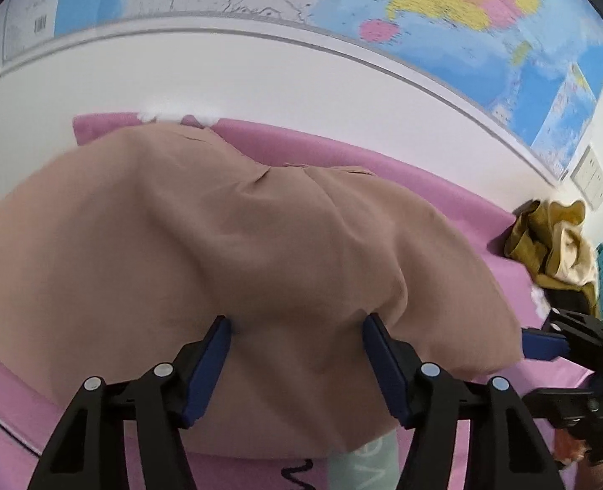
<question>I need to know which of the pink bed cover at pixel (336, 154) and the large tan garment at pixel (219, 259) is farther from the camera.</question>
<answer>The pink bed cover.</answer>
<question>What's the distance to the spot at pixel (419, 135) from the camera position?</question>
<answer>26.7 cm.</answer>
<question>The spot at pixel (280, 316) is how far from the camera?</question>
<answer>11.2 cm.</answer>
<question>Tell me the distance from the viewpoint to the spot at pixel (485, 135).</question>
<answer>26.3 cm.</answer>
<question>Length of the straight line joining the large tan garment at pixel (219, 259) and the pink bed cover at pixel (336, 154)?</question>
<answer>18.8 cm.</answer>
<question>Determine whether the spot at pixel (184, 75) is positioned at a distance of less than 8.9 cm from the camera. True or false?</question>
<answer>False.</answer>
